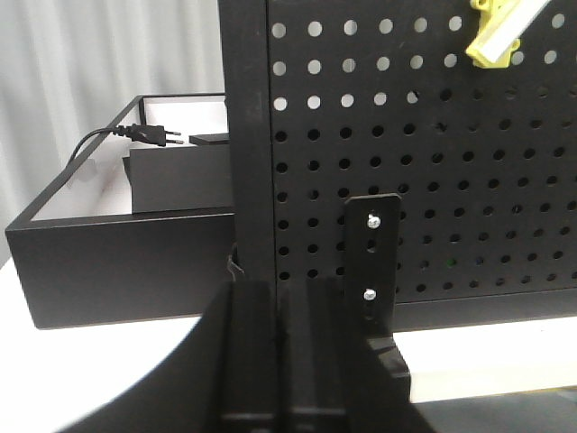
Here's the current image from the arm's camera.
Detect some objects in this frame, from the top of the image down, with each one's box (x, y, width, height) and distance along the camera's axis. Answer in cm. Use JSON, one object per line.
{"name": "black perforated metal panel", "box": [268, 0, 309, 302], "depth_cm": 20.8}
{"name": "black open box", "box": [6, 94, 228, 234], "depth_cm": 26.2}
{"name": "black rectangular box", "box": [130, 144, 103, 69], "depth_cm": 27.2}

